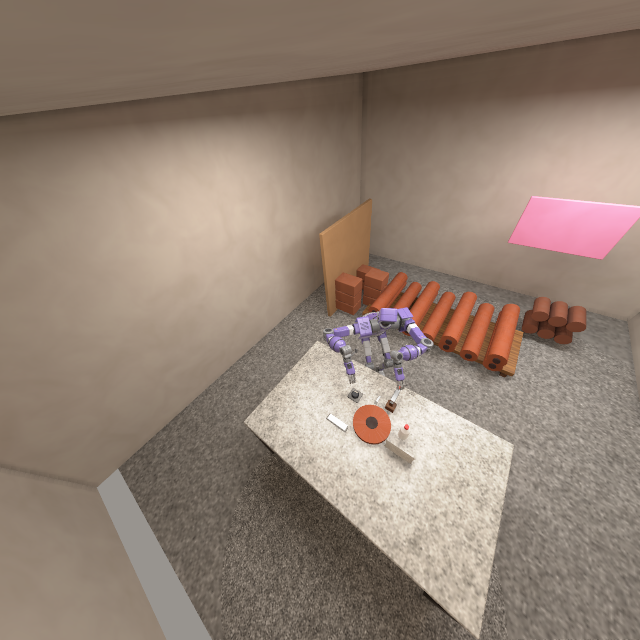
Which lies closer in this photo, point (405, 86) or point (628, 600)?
point (628, 600)

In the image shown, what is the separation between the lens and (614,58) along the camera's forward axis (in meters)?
1.969

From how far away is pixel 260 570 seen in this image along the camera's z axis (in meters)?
1.762

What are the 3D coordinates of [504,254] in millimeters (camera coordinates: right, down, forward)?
(2697, -958, 3341)

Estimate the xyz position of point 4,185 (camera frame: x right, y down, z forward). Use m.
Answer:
(-1.705, -0.727, 1.235)

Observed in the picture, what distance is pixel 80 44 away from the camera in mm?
221

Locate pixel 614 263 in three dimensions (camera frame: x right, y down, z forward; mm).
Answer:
(3516, -674, 2728)

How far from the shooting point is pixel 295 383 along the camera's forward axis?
2.042 meters

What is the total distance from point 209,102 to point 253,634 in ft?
12.821

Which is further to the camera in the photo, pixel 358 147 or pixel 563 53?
pixel 358 147

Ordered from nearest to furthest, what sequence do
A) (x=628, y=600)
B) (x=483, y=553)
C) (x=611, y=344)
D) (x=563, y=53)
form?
(x=483, y=553), (x=628, y=600), (x=563, y=53), (x=611, y=344)

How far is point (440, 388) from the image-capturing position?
8.579ft

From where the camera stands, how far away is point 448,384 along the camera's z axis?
2.638 metres

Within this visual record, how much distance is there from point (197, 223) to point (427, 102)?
3143mm

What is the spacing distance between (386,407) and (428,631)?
4.594 ft

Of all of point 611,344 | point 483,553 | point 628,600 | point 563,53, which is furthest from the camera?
point 611,344

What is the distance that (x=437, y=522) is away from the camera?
132.7 cm

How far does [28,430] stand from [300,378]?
2.039 meters

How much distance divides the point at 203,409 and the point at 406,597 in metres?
2.455

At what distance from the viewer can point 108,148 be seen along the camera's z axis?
58.42 inches

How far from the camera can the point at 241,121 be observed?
6.766 ft

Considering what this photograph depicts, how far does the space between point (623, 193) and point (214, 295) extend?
4442mm

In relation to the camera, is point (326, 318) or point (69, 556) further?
point (326, 318)
